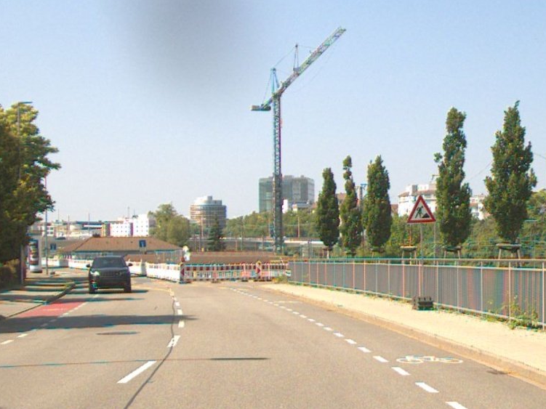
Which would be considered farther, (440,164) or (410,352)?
(440,164)

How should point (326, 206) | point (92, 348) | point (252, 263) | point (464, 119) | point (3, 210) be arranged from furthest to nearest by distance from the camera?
point (252, 263), point (326, 206), point (3, 210), point (464, 119), point (92, 348)

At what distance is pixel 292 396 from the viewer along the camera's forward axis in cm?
1295

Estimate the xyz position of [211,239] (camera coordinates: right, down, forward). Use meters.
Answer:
(-3.73, 2.10, 73.83)

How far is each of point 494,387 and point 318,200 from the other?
171 feet

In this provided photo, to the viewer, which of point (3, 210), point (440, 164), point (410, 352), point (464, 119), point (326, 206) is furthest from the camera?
point (326, 206)

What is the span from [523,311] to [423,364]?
24.2 feet

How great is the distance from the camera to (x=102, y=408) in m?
12.1

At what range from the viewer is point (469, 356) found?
18360 mm

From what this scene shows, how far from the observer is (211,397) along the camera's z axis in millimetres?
12864

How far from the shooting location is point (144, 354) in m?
18.7

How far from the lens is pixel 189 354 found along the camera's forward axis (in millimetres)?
18819

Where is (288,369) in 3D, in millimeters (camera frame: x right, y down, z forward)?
(220, 2155, 16107)

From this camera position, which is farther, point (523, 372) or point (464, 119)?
point (464, 119)

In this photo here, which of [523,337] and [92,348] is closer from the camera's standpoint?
[523,337]

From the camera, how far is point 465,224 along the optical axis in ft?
123

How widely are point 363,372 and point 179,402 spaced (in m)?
3.85

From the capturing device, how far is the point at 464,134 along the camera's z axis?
3791cm

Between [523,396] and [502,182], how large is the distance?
59.3ft

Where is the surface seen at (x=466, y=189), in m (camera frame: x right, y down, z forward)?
(6.20, -0.46, 37.43)

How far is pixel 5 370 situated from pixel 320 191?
49.4 metres

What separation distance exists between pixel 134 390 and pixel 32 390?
1.38m

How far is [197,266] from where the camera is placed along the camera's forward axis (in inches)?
2905
